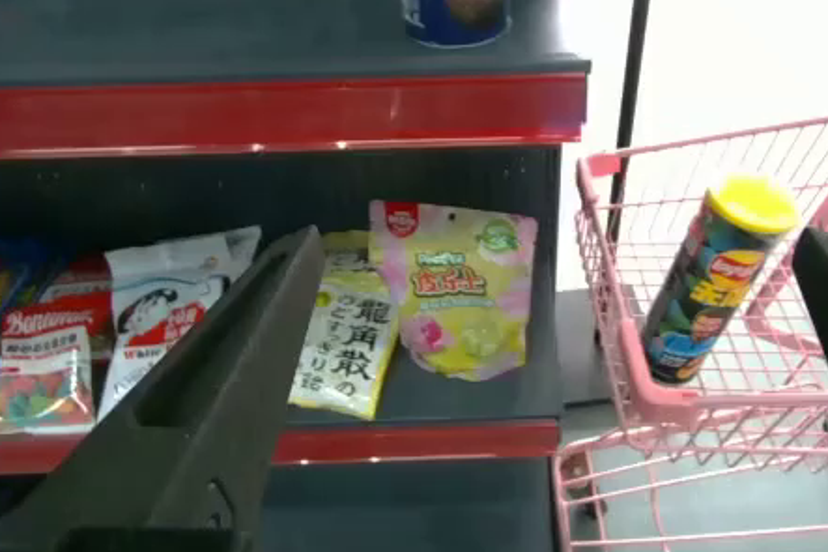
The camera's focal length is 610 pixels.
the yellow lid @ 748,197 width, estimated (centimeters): 6.3
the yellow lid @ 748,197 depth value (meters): 0.448
